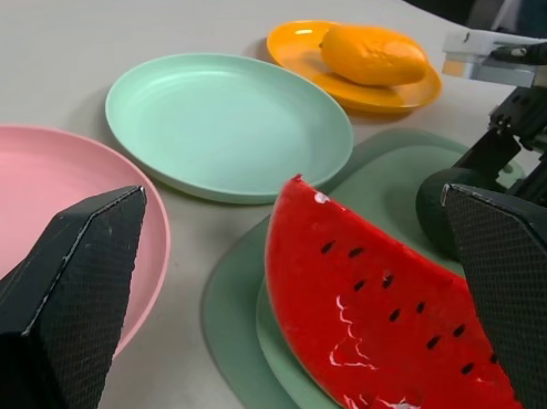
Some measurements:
Operator: For a 0.03m opening, is the yellow mango near [372, 55] narrow enough?
Robot: No.
Operator: longest dimension the yellow mango near [372, 55]
(in m) Number only.
Robot: 0.106
